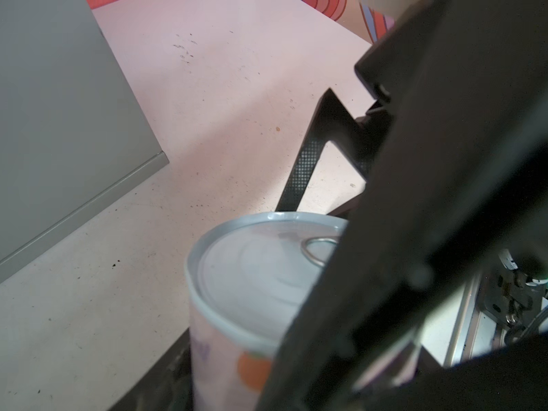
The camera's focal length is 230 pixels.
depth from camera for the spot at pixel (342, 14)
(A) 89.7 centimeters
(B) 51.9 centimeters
B
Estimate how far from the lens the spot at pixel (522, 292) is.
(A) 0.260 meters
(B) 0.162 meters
A
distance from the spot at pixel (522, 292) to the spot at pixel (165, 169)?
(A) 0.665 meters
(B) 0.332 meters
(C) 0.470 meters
C
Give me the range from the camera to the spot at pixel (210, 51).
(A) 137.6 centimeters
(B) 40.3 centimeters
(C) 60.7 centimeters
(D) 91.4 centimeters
B
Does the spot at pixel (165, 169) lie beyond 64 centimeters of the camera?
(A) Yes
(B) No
B
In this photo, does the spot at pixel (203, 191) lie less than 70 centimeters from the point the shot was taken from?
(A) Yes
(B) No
A
